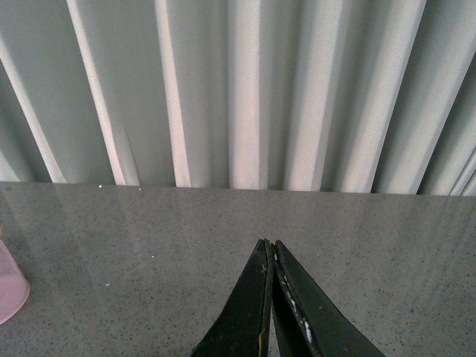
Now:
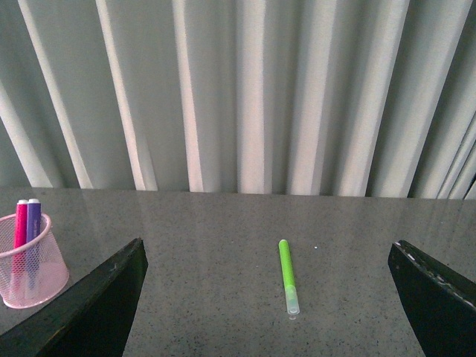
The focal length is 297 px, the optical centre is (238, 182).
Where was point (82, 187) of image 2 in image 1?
[53, 181]
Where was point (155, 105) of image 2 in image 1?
[134, 89]
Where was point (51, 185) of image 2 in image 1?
[18, 179]
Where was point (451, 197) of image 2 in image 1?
[464, 194]
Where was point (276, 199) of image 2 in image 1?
[272, 196]
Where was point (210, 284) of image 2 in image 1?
[196, 302]
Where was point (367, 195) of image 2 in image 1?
[373, 192]
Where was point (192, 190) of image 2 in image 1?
[178, 184]
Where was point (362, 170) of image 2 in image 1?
[369, 164]
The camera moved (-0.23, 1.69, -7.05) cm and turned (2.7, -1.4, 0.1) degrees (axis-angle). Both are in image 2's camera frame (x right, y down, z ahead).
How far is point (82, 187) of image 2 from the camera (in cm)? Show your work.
In image 1: (53, 181)
Lens distortion: small
With the camera's turn undone = (53, 181) rotated by (-2.7, 1.4, -0.1) degrees = (63, 195)
Parallax in x = 63 − 82 = -19 px
Pixels from centre = 63 − 238 = -175 px
Depth = (focal length × move right − pixels from centre × move ahead) ÷ parallax = (297 × (-0.23) − (-175) × (-7.05)) ÷ (-19) = (-68.31 − 1233.75) ÷ (-19) = -1302.06 ÷ (-19) = 68.5 cm
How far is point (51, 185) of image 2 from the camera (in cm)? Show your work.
In image 1: (18, 179)
Lens distortion: small
With the camera's turn undone = (18, 179) rotated by (-2.7, 1.4, -0.1) degrees = (29, 193)
Parallax in x = 29 − 51 = -22 px
Pixels from centre = 29 − 238 = -209 px
Depth = (focal length × move right − pixels from centre × move ahead) ÷ parallax = (297 × (-0.23) − (-209) × (-7.05)) ÷ (-22) = (-68.31 − 1473.45) ÷ (-22) = -1541.76 ÷ (-22) = 70.1 cm
